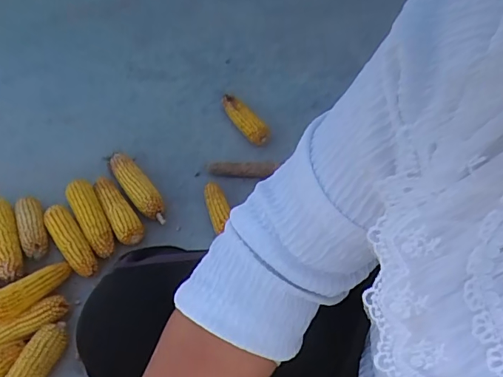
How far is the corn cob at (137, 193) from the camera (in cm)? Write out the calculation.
Endpoints: (112, 154), (165, 222)
True size ~ 16.9 cm
Size in the image = sqrt((165 - 112)**2 + (222 - 154)**2) = 86 px
Focal length ~ 450 px
Depth = focal length * true size / size in the image = 450 * 16.9 / 86 = 88.4 cm
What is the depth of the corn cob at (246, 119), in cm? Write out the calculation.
Endpoints: (222, 97), (266, 141)
True size ~ 13.0 cm
Size in the image = sqrt((266 - 222)**2 + (141 - 97)**2) = 62 px
Depth = focal length * true size / size in the image = 450 * 13.0 / 62 = 94.4 cm
